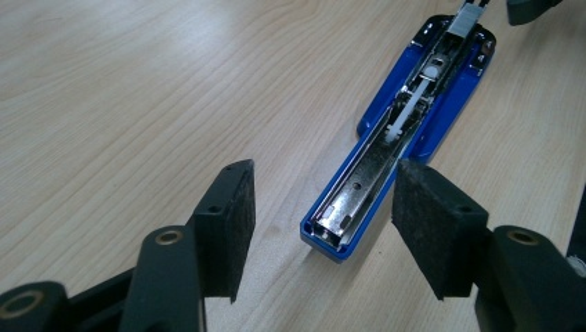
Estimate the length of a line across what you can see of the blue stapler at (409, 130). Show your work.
Real size ≈ 4.9 cm
Endpoints: (370, 105), (436, 148)
Size in the image = sqrt((436 - 370)^2 + (148 - 105)^2) = 79 px
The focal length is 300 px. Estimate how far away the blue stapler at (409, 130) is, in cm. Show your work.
Distance = focal length * real size / size in the image = 300 * 4.9 / 79 = 18.6 cm
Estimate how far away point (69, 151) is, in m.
0.20
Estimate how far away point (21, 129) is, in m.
0.21
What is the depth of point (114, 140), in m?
0.20
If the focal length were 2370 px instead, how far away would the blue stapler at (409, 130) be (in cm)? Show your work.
Distance = focal length * real size / size in the image = 2370 * 4.9 / 79 = 147.0 cm
